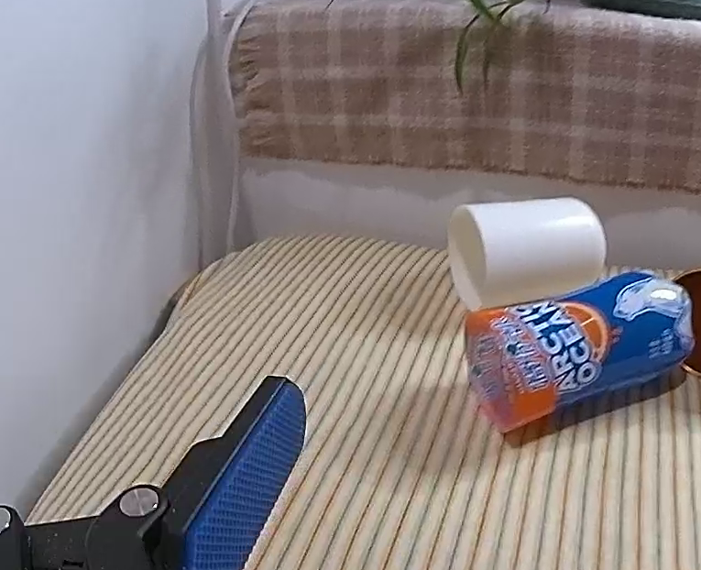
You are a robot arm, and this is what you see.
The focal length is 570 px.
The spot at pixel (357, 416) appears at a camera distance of 31.3 centimetres.
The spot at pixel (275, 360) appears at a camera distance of 36.3 centimetres.
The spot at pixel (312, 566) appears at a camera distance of 23.6 centimetres.
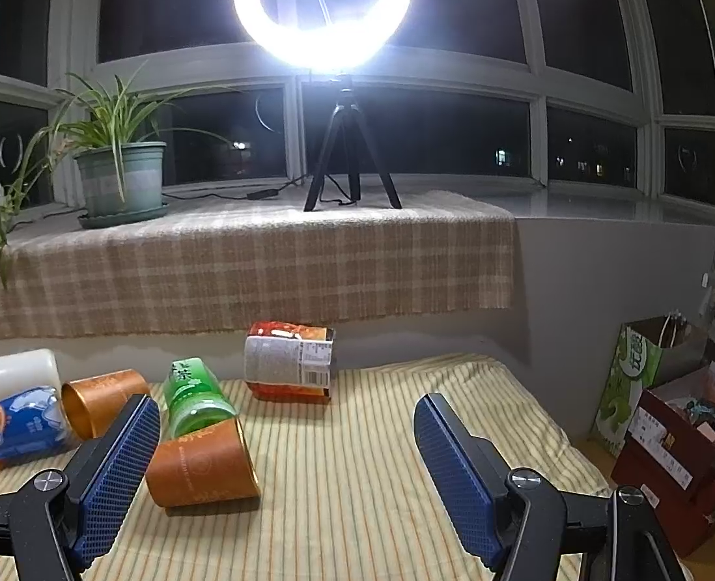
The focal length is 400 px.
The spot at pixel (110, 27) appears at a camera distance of 87.6 centimetres.
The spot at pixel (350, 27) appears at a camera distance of 47.2 centimetres.
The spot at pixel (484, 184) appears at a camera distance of 131.1 centimetres.
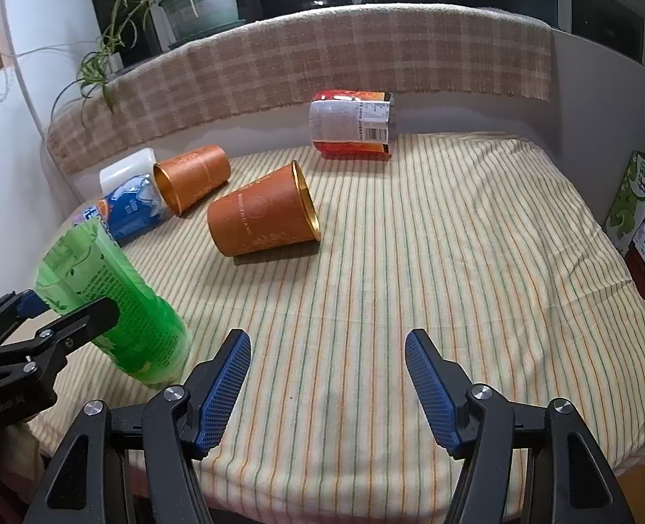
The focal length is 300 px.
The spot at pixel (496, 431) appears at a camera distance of 5.4 centimetres.
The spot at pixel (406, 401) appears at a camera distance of 15.8 centimetres.
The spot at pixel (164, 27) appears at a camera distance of 73.3 centimetres.
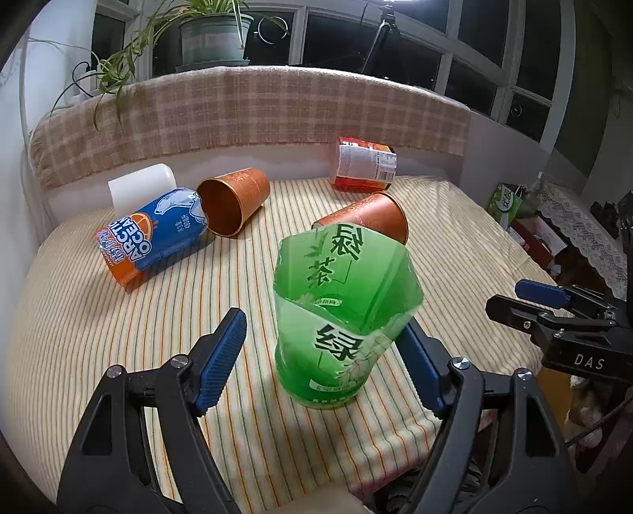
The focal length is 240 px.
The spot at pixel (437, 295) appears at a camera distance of 24.1 centimetres.
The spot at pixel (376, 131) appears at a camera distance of 40.4 centimetres.
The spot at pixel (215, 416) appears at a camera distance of 13.1 centimetres.
